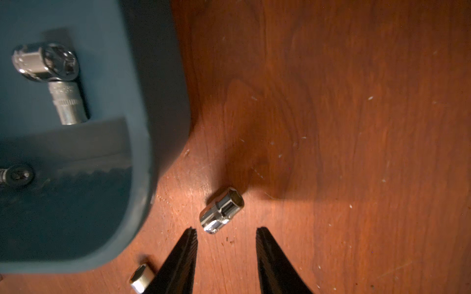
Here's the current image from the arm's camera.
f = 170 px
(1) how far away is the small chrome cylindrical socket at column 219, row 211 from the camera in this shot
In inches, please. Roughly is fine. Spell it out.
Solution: four inches
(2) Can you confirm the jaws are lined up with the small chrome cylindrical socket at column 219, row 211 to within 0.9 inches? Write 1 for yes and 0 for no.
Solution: 1
